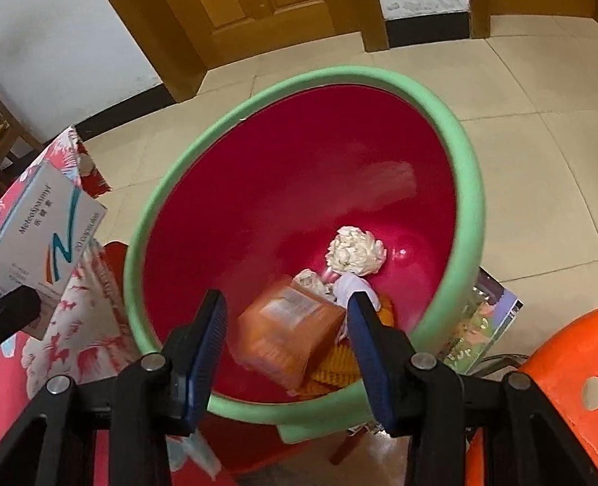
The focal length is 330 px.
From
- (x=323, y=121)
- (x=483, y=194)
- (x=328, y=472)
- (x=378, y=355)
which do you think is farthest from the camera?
(x=328, y=472)

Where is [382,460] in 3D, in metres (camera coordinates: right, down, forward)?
(0.159, 0.414, 0.516)

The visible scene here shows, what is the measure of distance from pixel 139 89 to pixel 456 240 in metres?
1.62

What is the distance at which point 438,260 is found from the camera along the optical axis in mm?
345

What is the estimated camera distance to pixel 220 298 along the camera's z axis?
4.36 inches

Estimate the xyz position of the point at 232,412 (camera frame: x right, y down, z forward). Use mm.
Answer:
(-33, 89, 155)

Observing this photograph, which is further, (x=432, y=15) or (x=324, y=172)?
(x=432, y=15)

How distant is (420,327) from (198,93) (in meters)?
1.53

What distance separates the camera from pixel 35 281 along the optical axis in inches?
5.33

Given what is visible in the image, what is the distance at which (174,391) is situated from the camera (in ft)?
0.24

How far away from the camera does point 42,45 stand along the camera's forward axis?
1009mm

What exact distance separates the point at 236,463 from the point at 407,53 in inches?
51.82

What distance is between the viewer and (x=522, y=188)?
2.285 ft

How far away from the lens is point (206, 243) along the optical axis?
0.30m

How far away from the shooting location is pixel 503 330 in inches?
13.64

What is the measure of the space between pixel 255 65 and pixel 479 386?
1.54 meters

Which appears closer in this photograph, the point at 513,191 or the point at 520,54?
the point at 513,191
